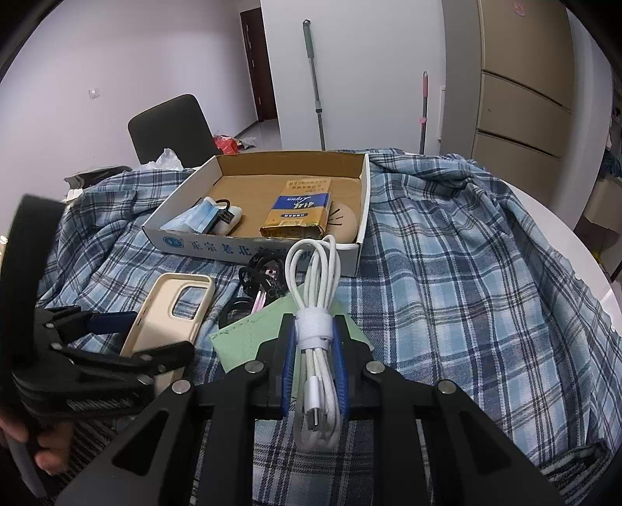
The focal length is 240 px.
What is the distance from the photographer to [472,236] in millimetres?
210

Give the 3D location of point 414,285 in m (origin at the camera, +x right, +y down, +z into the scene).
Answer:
(0.085, 0.021, 0.180)

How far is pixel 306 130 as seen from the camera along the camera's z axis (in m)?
1.241

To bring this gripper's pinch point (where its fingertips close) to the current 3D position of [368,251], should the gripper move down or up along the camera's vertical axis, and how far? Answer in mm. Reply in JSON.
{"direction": "up", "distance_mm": 45}

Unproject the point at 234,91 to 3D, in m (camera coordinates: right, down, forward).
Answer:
(-1.107, -2.465, 2.741)

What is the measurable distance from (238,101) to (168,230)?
3678 millimetres

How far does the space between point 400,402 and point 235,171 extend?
0.380 meters

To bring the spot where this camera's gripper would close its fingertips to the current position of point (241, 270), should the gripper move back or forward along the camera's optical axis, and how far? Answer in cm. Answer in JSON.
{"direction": "forward", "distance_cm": 6.0}

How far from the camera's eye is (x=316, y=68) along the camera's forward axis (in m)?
0.965

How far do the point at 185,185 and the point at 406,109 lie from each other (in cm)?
124.4

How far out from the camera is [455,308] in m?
0.171

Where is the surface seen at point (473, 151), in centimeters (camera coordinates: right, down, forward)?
(65.3, -43.2, 71.9)

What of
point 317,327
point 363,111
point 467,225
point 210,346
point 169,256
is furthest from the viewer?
point 363,111

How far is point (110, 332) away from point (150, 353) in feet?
0.278

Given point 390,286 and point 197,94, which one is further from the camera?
point 197,94

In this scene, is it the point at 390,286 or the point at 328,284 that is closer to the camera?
the point at 328,284

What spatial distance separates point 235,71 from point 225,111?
31.16 inches

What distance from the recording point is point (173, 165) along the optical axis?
417 millimetres

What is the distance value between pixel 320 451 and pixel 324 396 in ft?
0.215

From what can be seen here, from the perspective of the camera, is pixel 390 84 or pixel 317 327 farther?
pixel 390 84

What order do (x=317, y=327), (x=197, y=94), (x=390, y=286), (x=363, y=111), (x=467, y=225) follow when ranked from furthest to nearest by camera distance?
(x=197, y=94), (x=363, y=111), (x=467, y=225), (x=390, y=286), (x=317, y=327)

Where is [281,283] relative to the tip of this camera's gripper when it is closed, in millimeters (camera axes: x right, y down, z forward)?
(-23, -19, 52)

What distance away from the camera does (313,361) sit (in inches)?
3.84

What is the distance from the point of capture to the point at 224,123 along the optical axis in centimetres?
269.3

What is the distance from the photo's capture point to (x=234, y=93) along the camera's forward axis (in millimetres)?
2745

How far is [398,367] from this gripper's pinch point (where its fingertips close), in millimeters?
72

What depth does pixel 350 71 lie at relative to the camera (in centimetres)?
95.1
